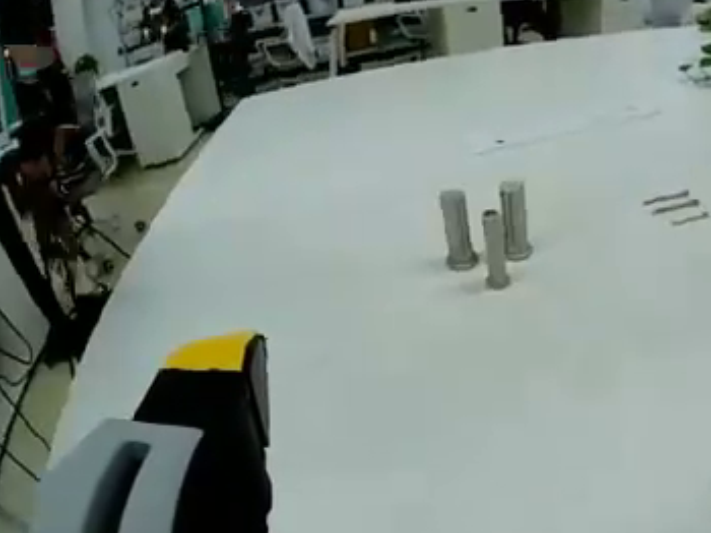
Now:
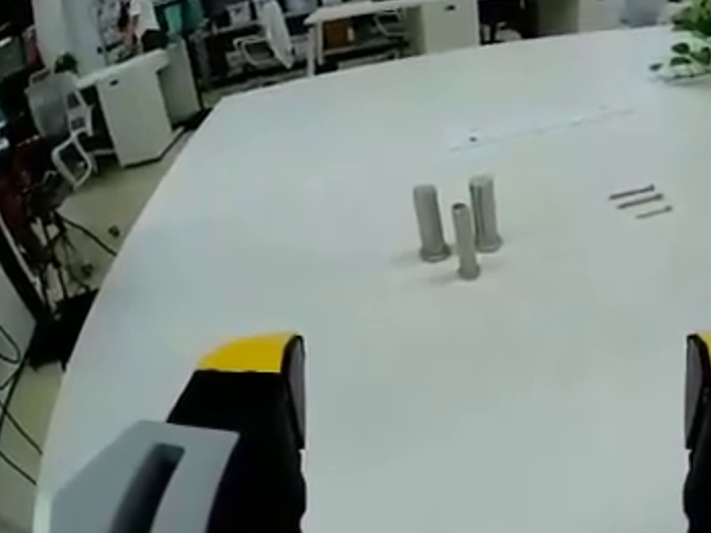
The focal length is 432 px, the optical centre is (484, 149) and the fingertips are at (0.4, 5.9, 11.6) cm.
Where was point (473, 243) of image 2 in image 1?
[503, 251]
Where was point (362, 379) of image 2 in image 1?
[383, 388]
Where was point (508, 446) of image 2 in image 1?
[536, 459]
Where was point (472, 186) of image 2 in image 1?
[502, 191]
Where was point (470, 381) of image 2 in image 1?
[498, 393]
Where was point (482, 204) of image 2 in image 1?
[512, 210]
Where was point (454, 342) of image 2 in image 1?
[481, 353]
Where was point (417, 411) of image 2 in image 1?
[441, 424]
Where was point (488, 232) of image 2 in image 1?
[518, 240]
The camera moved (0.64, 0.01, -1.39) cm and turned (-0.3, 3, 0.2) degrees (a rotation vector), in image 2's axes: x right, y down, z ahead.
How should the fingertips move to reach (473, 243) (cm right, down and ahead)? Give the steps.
Same point in image 1: (503, 251)
Lens distortion: small
With the camera's turn undone = (503, 251) rotated by (0.3, -3, -0.2) degrees = (481, 248)
Parallax in x = 481 − 473 = 8 px, too small to triangulate
Depth ≈ 32.7 cm
Right of the camera = (x − centre x) × depth ÷ focal length = (473 − 484) × 32.7 ÷ 432 = -0.8 cm
Down from the camera = (y − centre y) × depth ÷ focal length = (243 − 149) × 32.7 ÷ 432 = 7.1 cm
Offset = (right, down, depth) − fingertips = (-0.8, 7.1, 32.7) − (0.4, 5.9, 11.6) = (-1.2, 1.2, 21.1) cm
Between the fingers? no
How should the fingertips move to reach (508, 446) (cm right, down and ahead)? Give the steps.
Same point in image 1: (536, 459)
Lens distortion: too large to triangulate
Depth ≈ 19.6 cm
Right of the camera ≈ 1.3 cm
Down from the camera ≈ 16.3 cm
Offset = (right, down, depth) − fingertips = (1.3, 16.3, 19.6) − (0.4, 5.9, 11.6) = (0.9, 10.4, 8.0) cm
Between the fingers? no
